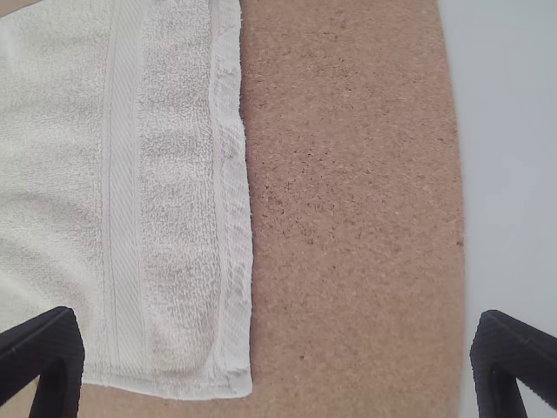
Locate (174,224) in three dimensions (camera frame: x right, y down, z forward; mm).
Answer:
(-60, 2, 256)

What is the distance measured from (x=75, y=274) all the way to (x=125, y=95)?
4.46 inches

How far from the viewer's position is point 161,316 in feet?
0.831

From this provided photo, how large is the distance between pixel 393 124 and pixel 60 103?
211 millimetres

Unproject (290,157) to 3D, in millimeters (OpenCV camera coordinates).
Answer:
(3, -32, 247)

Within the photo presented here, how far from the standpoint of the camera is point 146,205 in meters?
0.260

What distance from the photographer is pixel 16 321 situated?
275mm

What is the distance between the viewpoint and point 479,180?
228 millimetres

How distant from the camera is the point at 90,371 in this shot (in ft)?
0.857

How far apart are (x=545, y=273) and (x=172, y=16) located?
264mm

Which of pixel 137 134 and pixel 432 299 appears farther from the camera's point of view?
pixel 137 134

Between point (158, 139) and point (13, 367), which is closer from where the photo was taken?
point (13, 367)

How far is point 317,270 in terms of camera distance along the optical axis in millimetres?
242

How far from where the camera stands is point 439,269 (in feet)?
0.756

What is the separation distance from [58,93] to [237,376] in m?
0.213

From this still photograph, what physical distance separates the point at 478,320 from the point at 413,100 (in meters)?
0.119

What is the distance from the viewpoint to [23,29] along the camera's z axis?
29.2 centimetres

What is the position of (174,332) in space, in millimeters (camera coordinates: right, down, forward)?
(-61, 62, 252)

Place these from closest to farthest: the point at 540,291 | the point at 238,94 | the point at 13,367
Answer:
the point at 13,367 → the point at 540,291 → the point at 238,94

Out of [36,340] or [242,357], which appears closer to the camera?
[36,340]

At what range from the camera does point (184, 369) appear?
25.0 centimetres

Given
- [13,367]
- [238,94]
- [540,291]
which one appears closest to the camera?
[13,367]

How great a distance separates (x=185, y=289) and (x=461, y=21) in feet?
0.721
